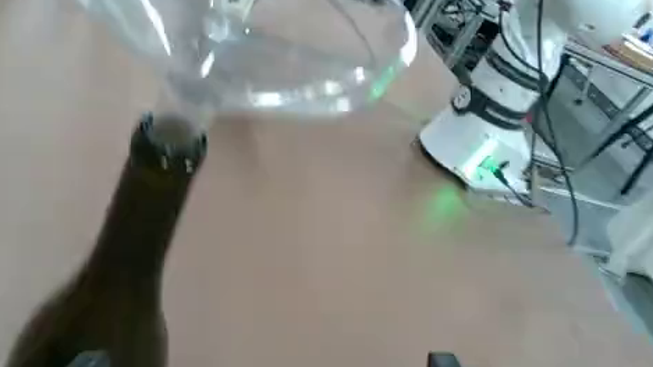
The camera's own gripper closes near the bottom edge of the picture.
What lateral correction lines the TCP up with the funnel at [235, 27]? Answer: That's 1.5 centimeters left.
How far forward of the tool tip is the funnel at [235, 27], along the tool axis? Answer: 4.5 centimeters forward.
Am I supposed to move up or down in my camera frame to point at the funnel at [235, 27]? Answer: Nudge it up.
